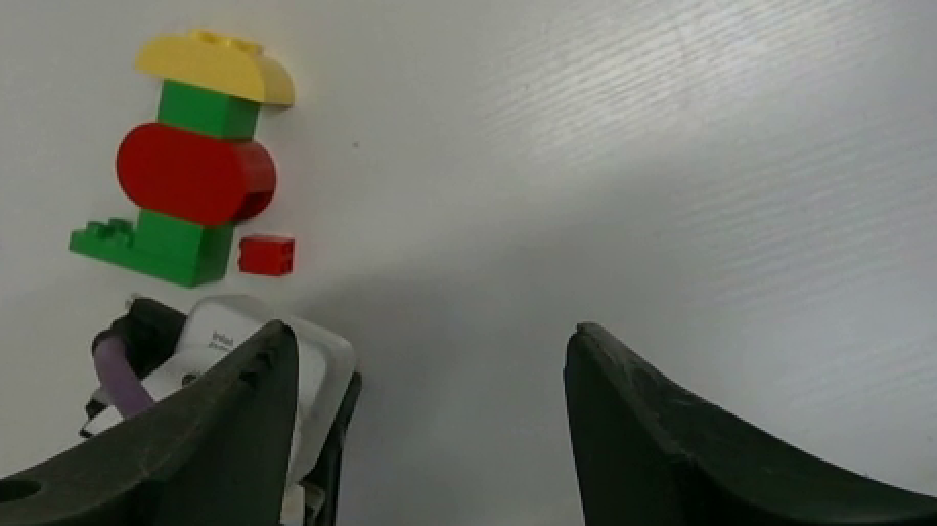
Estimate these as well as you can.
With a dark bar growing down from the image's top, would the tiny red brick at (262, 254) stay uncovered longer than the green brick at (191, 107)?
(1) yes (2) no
(1)

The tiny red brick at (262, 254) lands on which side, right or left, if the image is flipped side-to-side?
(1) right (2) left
(1)

